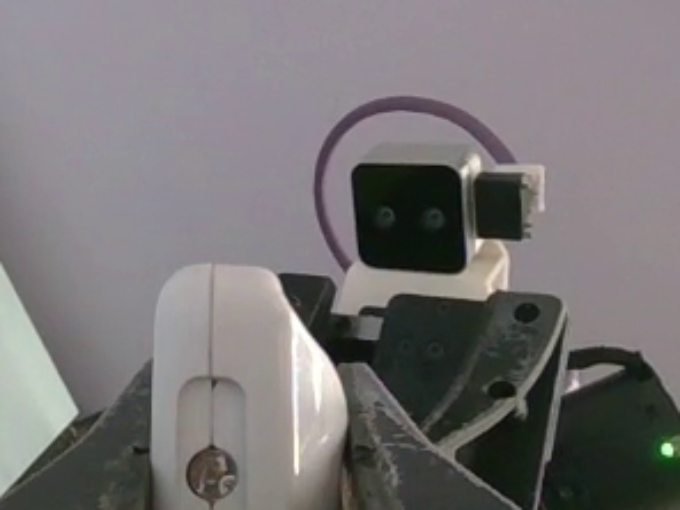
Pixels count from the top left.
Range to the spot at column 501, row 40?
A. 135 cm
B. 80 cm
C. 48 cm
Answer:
B.
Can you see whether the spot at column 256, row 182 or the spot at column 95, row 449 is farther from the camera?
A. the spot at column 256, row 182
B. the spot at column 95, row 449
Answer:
A.
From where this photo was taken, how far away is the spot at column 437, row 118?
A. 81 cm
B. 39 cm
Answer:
A.
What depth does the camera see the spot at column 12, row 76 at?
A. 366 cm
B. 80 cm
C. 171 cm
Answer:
B.
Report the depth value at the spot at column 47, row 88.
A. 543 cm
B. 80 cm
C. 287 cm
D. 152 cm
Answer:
B.
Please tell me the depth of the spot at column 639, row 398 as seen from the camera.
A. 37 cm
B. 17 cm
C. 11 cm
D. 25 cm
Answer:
A.
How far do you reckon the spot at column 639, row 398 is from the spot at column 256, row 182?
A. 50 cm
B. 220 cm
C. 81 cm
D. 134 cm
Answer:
A.
